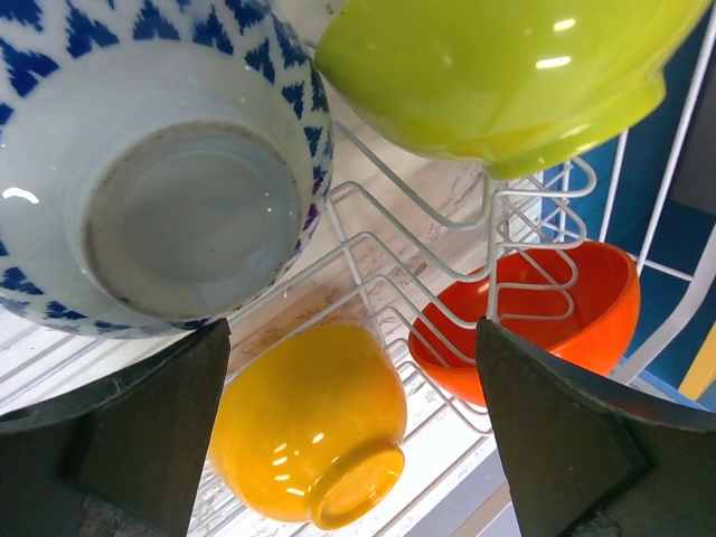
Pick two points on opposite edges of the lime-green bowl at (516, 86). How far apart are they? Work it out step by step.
True size ~ 8.7 cm
Edge pixels: (338, 89), (663, 89)
Apparent size = 663 - 338 = 325 px
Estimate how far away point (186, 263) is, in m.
0.099
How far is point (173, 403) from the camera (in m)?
0.104
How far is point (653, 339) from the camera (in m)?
0.293
